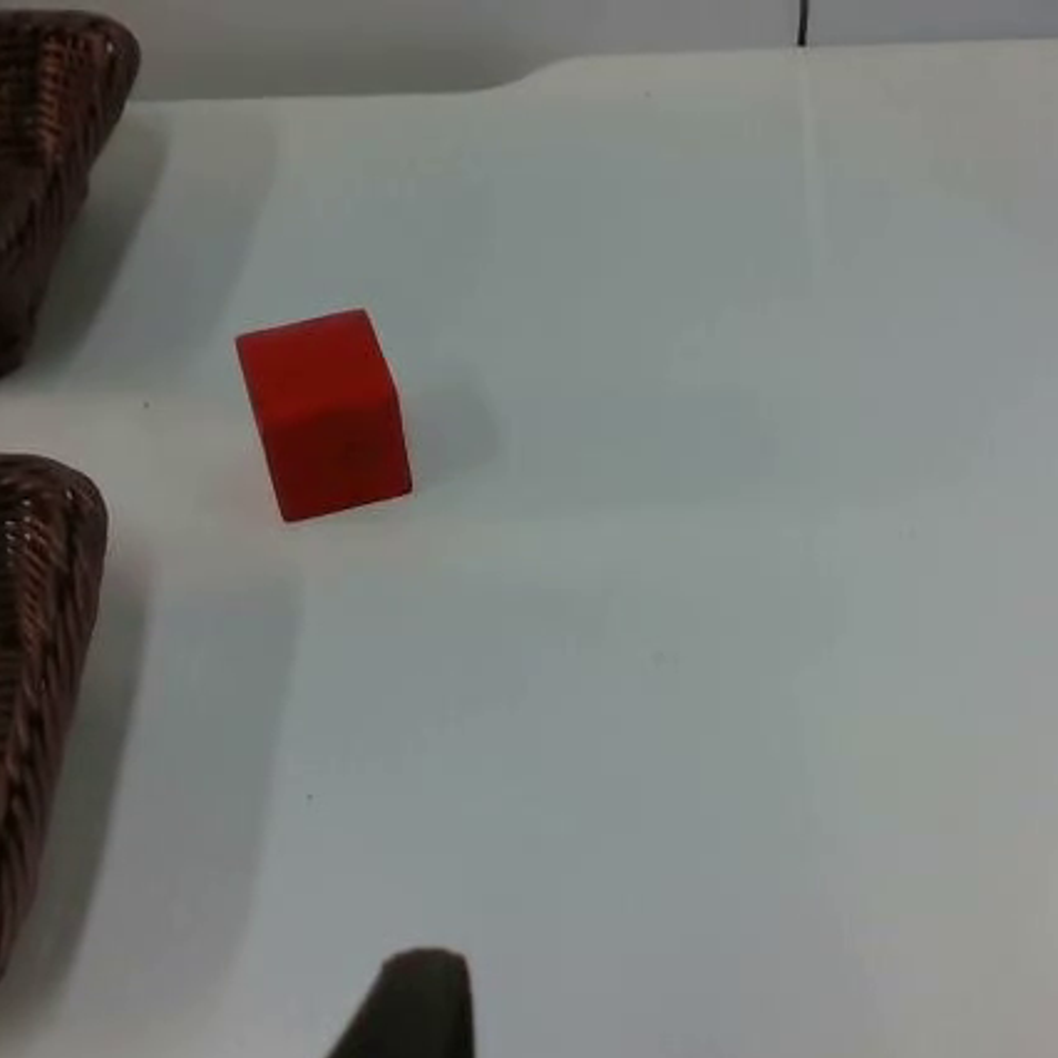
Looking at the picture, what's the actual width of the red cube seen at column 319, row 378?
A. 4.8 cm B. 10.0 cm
A

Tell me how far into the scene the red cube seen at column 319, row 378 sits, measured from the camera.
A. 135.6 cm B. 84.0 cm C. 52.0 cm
C

